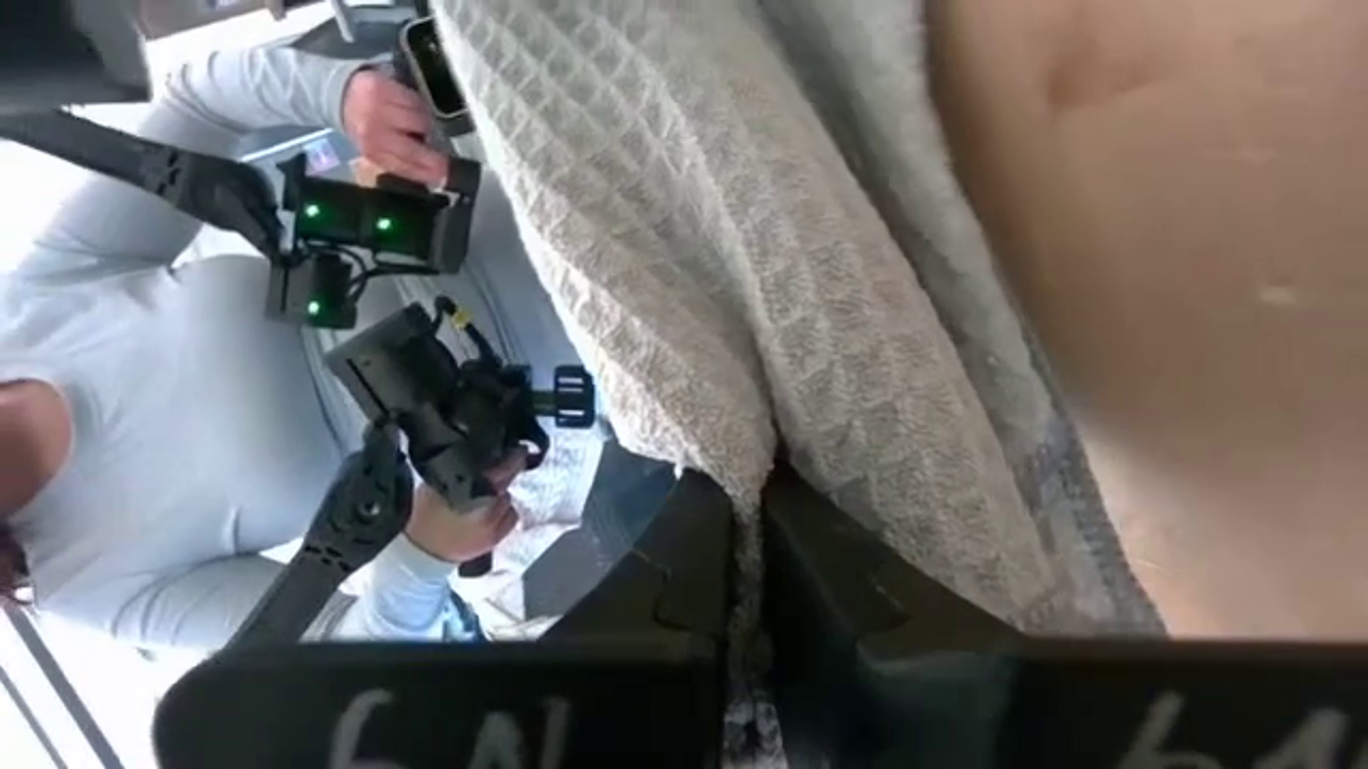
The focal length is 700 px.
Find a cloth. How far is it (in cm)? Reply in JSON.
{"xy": [667, 127], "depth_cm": 10.4}
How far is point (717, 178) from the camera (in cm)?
9.9
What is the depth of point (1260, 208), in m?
0.083
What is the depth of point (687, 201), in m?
0.104
